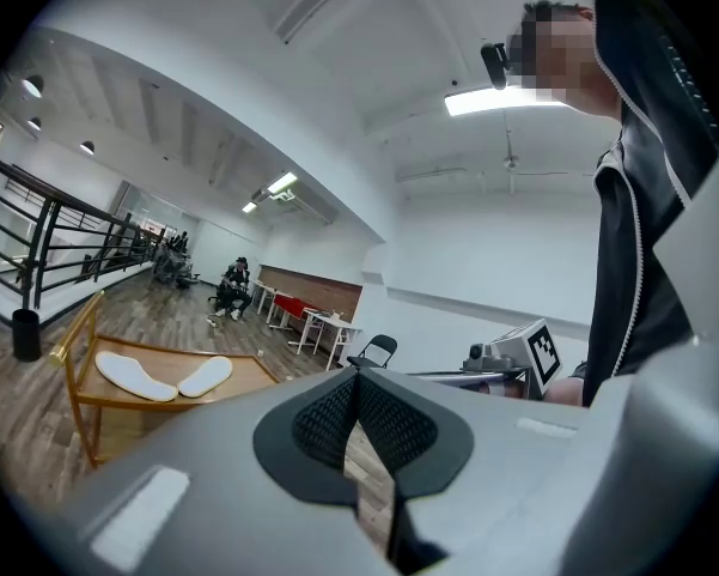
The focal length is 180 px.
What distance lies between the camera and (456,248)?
2.21m

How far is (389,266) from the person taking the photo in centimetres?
271.8

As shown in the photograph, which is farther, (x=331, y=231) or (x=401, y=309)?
(x=331, y=231)

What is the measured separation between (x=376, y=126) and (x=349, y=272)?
2.41m

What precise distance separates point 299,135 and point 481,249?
2442 millimetres

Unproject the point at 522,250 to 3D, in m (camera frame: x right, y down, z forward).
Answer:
(1.931, -0.423, 1.696)

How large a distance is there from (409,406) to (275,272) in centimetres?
593.6

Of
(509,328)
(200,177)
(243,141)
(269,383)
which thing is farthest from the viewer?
(200,177)

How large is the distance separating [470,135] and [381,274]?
2198 millimetres

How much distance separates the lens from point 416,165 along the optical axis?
236.6 centimetres

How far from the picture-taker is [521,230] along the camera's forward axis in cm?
173.5

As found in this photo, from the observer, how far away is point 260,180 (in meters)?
3.93

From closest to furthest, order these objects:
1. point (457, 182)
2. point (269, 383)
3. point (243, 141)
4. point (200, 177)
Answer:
point (269, 383) → point (457, 182) → point (243, 141) → point (200, 177)

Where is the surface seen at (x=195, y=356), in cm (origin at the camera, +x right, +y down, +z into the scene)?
(-61.4, 26.4, 51.6)

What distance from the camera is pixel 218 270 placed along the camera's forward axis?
16.030ft

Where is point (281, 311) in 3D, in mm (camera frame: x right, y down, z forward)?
(-2073, 650, 4570)

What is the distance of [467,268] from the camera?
6.799 feet

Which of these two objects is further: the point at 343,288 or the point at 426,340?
the point at 343,288

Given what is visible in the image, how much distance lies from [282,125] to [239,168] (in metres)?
3.61

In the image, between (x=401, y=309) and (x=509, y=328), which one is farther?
(x=401, y=309)

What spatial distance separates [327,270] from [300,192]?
1.85 meters

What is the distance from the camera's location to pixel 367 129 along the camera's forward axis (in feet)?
6.31

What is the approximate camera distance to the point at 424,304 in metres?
2.39
